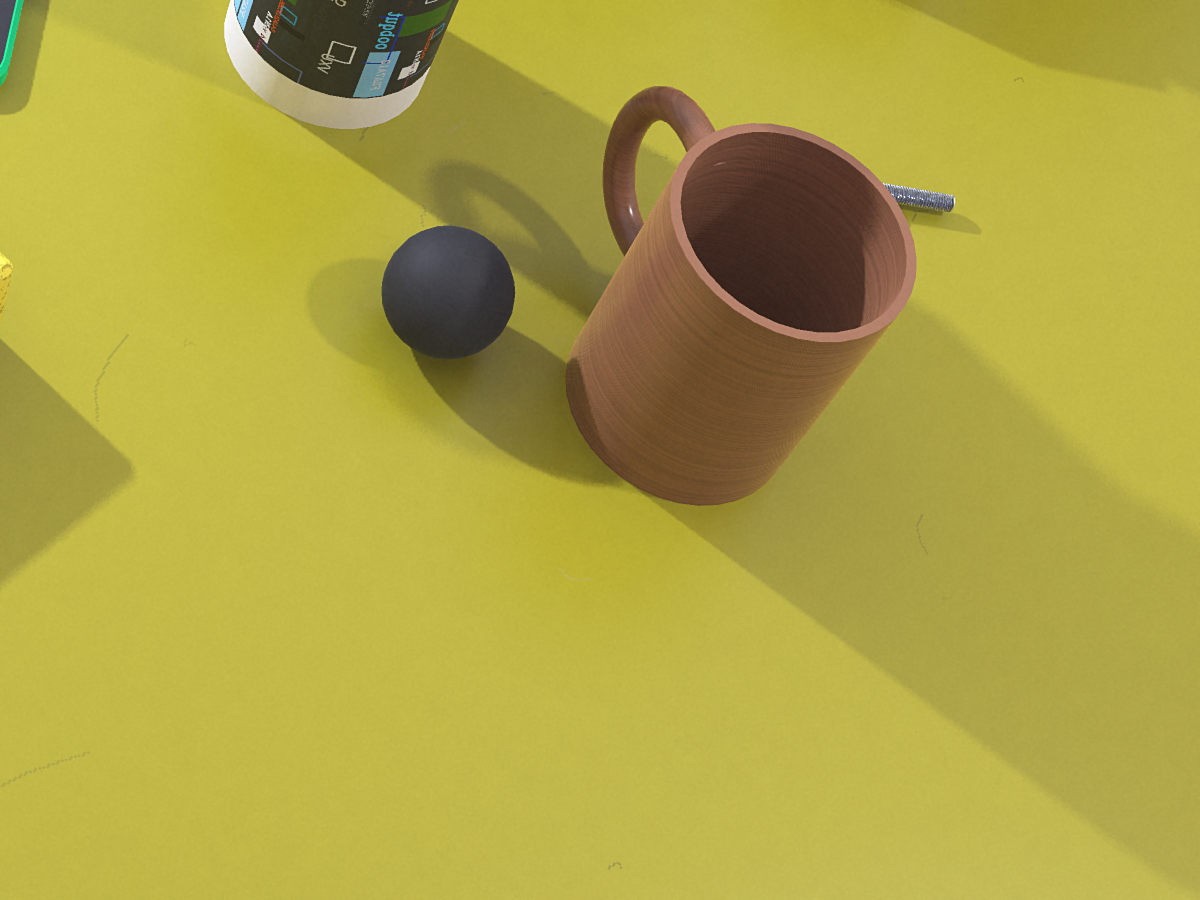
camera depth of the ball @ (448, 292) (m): 0.657
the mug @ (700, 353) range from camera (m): 0.634
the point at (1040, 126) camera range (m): 0.824
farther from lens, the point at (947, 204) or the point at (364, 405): point at (947, 204)
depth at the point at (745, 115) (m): 0.779
